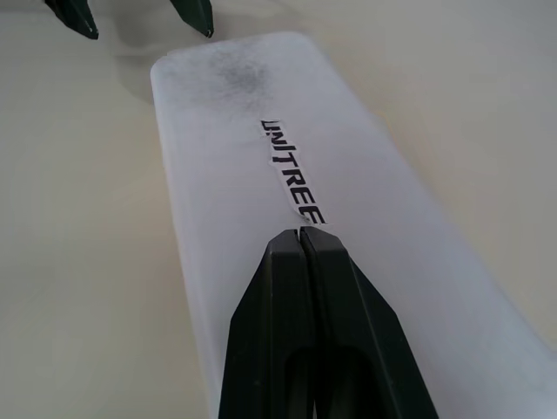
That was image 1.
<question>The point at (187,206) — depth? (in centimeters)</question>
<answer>10.8 cm</answer>
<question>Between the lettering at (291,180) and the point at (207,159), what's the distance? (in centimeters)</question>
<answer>3.0 cm</answer>
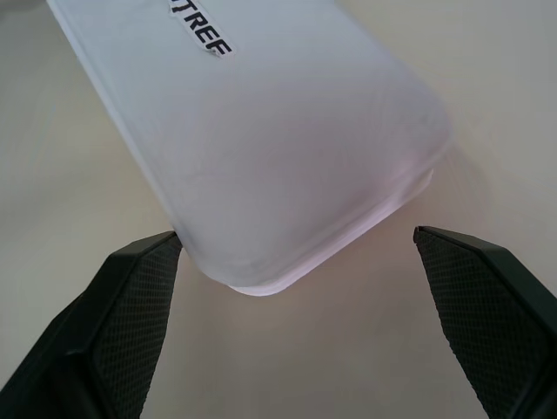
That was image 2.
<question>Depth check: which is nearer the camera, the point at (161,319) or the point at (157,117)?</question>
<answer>The point at (161,319)</answer>
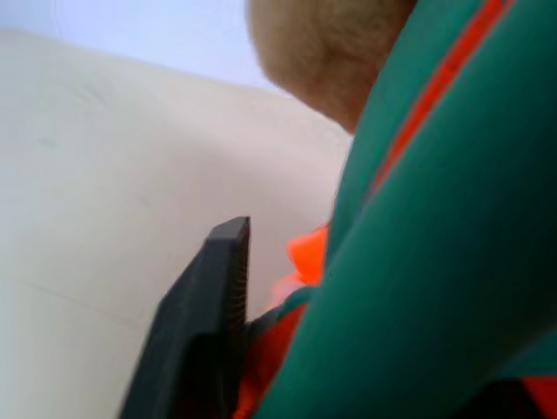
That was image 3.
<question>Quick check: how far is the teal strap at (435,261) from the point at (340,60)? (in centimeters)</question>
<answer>5.5 cm</answer>
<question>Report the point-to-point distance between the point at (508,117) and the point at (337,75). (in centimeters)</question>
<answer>4.6 cm</answer>
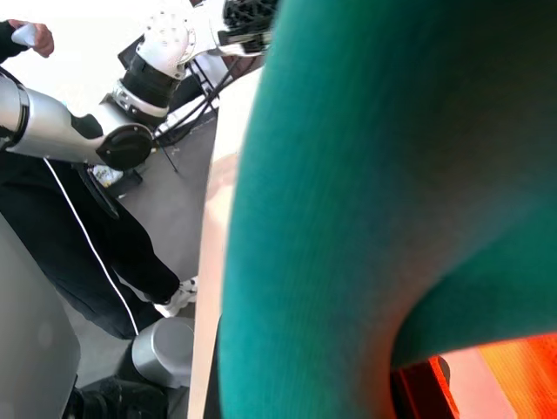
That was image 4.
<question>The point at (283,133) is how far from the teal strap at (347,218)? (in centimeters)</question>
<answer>1.6 cm</answer>
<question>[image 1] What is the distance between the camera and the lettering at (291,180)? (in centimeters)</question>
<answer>11.4 cm</answer>
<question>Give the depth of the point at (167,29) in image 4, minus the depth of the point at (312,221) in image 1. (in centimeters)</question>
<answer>25.2 cm</answer>
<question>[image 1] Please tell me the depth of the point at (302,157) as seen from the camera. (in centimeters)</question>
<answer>12.1 cm</answer>
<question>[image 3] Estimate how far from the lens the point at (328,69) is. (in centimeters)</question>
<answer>8.4 cm</answer>
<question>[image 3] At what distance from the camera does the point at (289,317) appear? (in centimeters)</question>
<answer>7.0 cm</answer>
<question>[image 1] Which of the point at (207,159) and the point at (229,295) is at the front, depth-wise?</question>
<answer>The point at (229,295)</answer>
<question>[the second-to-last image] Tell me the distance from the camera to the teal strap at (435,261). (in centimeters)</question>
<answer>4.6 cm</answer>
